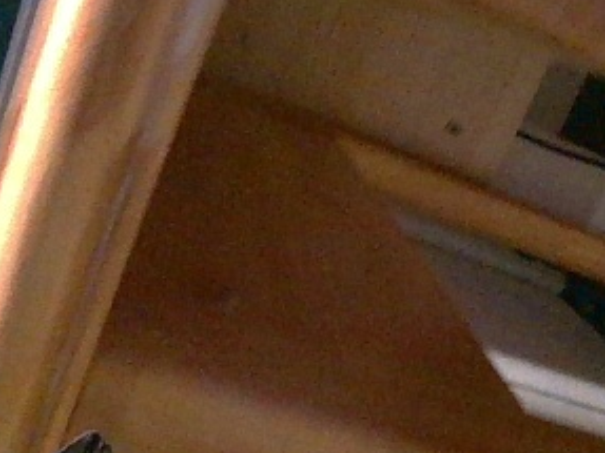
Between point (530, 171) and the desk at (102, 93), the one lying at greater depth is point (530, 171).
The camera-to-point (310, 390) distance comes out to 21cm.
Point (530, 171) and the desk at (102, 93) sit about 67cm from each other.
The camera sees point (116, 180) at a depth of 15cm.
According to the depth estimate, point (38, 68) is 15cm from the camera.
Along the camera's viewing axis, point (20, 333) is 16cm out.
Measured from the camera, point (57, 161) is 15cm away.
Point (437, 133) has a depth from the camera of 71cm.
